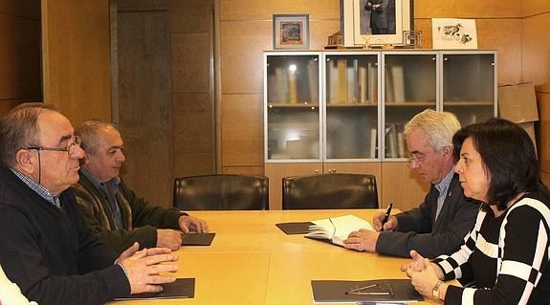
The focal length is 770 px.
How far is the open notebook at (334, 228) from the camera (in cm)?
341.2
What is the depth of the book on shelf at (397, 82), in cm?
577.3
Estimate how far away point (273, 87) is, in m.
5.78
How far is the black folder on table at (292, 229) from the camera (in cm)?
365.6
